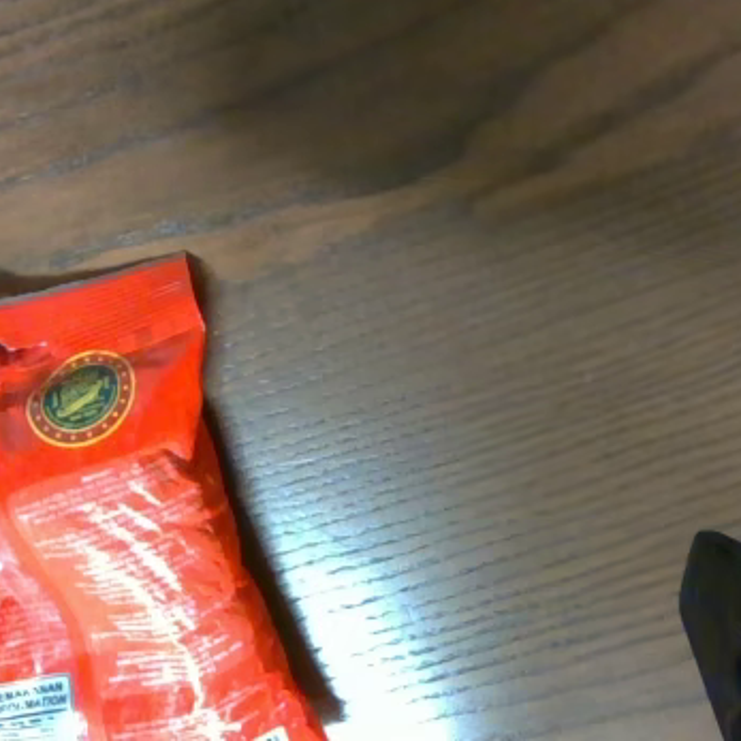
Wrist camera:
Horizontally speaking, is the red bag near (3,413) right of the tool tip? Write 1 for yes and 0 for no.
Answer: 0
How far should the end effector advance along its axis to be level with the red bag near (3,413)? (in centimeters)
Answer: 8.6cm
